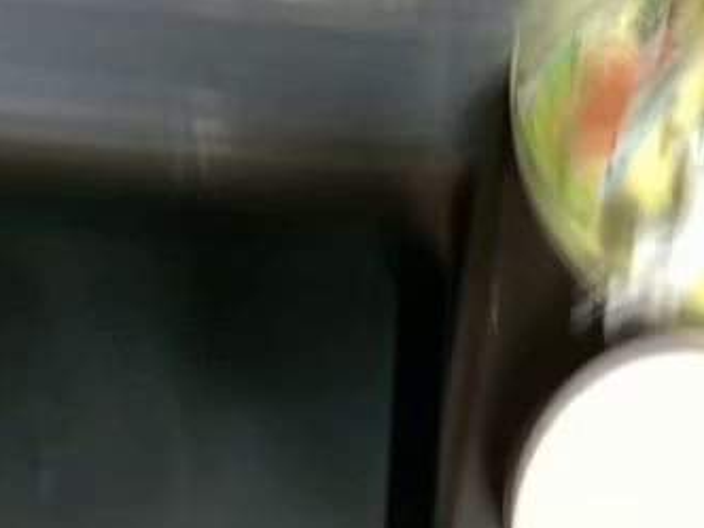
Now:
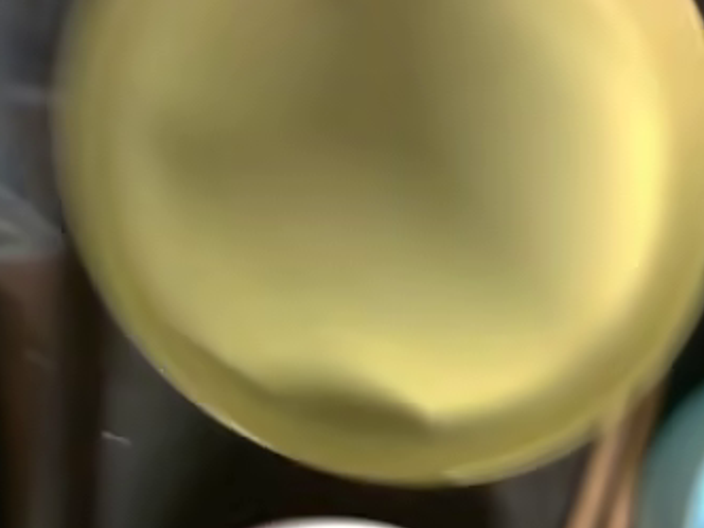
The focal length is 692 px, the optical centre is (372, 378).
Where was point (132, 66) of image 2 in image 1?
[529, 41]
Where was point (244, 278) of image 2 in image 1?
[591, 201]
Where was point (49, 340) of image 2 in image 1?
[451, 234]
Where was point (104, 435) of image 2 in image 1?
[483, 309]
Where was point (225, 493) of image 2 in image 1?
[565, 363]
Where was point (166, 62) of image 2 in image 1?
[548, 41]
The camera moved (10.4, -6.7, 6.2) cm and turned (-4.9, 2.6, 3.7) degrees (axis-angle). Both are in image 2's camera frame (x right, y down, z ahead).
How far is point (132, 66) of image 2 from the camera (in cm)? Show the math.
In image 1: (529, 41)
Lens distortion: small
Corrected for the turn = (529, 41) rotated by (4.9, -2.6, -3.7) degrees = (478, -41)
Shift in x = 478 - 132 = 346 px
Pixels from centre = 478 - 372 = 106 px
Depth = (focal length * move right - pixels from centre * move ahead) / shift = (692 * 10.4 - 106 * 6.2) / 346 = (7196.8 - 657.2) / 346 = 6539.6 / 346 = 18.9 cm
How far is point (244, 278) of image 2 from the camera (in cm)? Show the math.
In image 1: (591, 201)
Lens distortion: small
Corrected for the turn = (591, 201) rotated by (4.9, -2.6, -3.7) degrees = (548, 126)
Shift in x = 548 - 244 = 304 px
Pixels from centre = 548 - 372 = 176 px
Depth = (focal length * move right - pixels from centre * move ahead) / shift = (692 * 10.4 - 176 * 6.2) / 304 = (7196.8 - 1091.2) / 304 = 6105.6 / 304 = 20.1 cm
